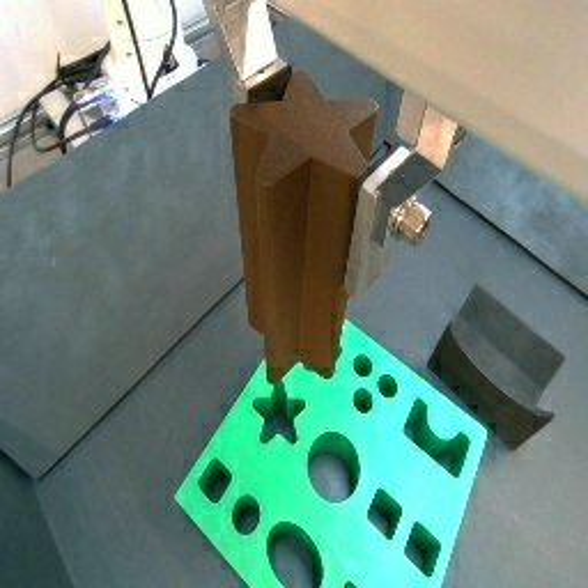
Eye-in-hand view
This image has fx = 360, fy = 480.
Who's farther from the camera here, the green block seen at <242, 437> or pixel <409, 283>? The more distant is pixel <409, 283>.
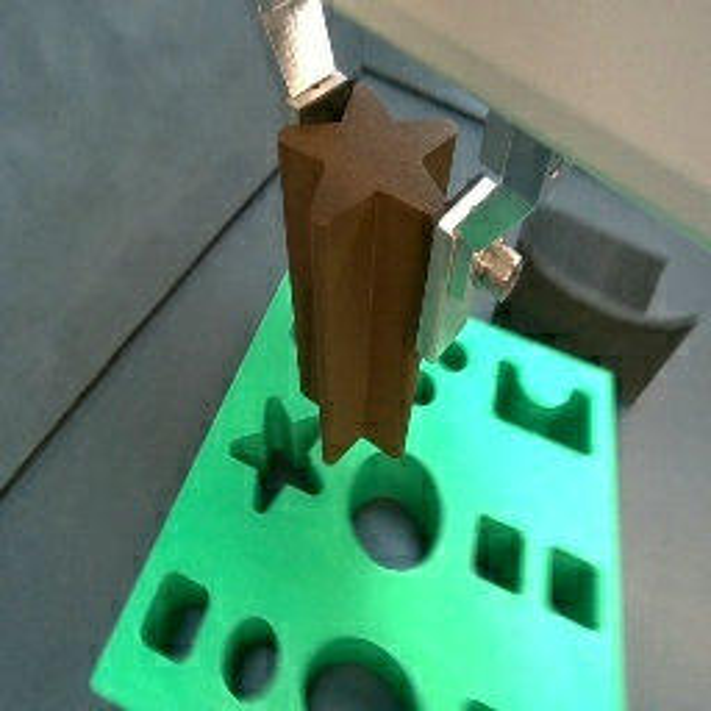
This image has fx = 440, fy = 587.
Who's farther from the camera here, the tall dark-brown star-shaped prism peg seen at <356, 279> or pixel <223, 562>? The more distant is pixel <223, 562>.
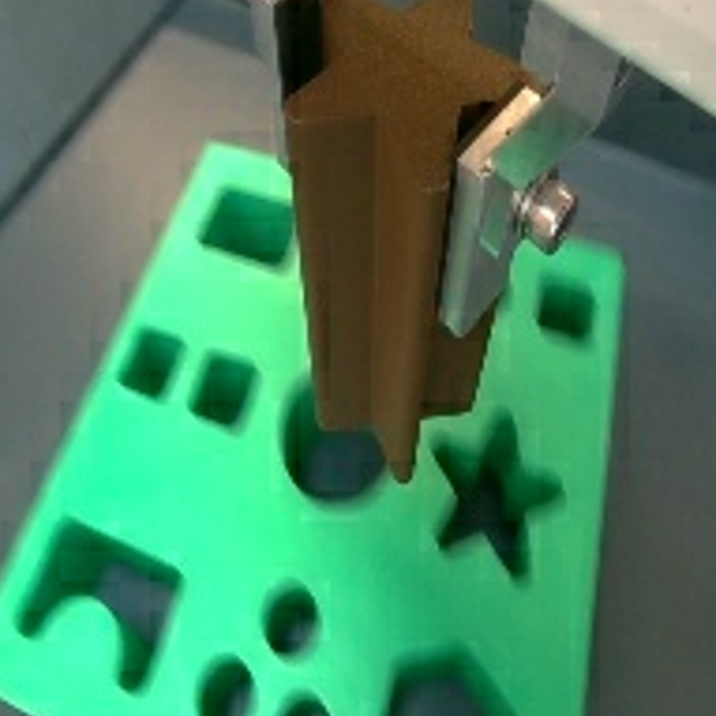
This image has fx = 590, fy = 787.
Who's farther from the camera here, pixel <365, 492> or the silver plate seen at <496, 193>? The more distant is pixel <365, 492>.
